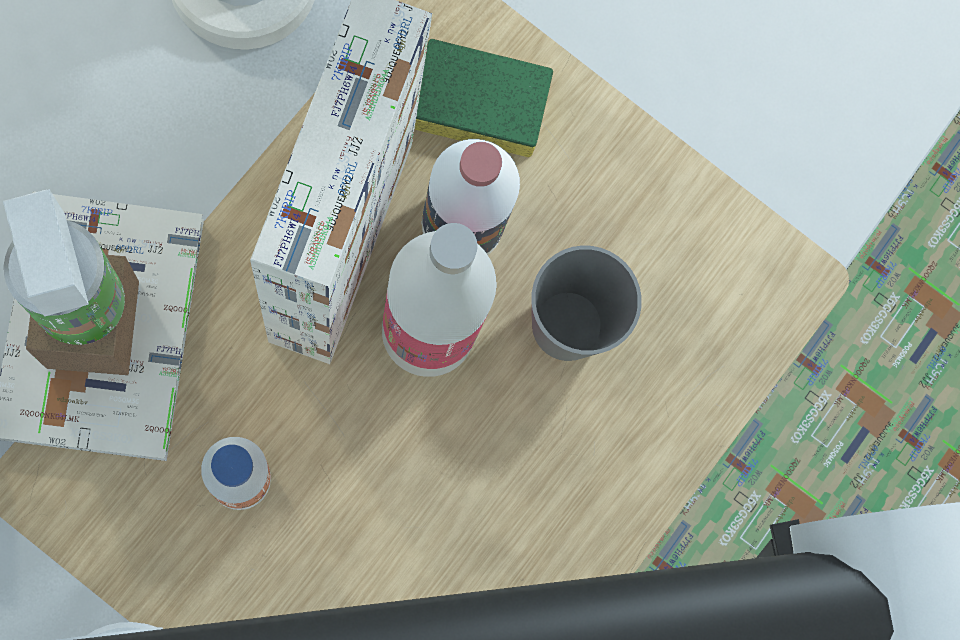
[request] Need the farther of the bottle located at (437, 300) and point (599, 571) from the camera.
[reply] point (599, 571)
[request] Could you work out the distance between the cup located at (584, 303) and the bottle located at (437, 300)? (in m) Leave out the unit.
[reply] 0.26
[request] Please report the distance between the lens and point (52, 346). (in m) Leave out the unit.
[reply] 1.24
